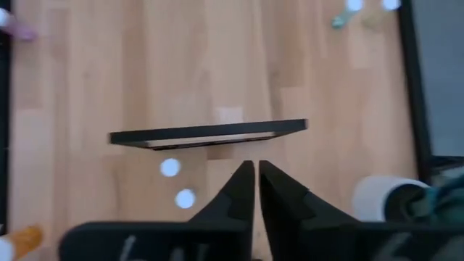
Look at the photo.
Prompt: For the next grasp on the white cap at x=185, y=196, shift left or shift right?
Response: The answer is left.

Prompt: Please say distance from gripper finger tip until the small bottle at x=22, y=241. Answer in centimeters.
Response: Roughly 42.7 centimeters.

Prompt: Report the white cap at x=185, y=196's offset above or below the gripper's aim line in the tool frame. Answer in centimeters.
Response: For the arm to point straight at the white cap at x=185, y=196, its up/down shift in the end effector's frame is 15.6 centimeters down.

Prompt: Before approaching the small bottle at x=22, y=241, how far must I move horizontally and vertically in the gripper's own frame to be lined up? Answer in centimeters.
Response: Shift 32.2 centimeters to the left and 22.3 centimeters down.

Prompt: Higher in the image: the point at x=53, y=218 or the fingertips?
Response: The fingertips are higher in the image.

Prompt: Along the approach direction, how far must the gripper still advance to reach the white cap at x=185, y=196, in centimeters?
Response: The white cap at x=185, y=196: 18.9 centimeters.

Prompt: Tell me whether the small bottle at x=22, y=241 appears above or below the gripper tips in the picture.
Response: In the picture, the small bottle at x=22, y=241 is below the gripper tips.

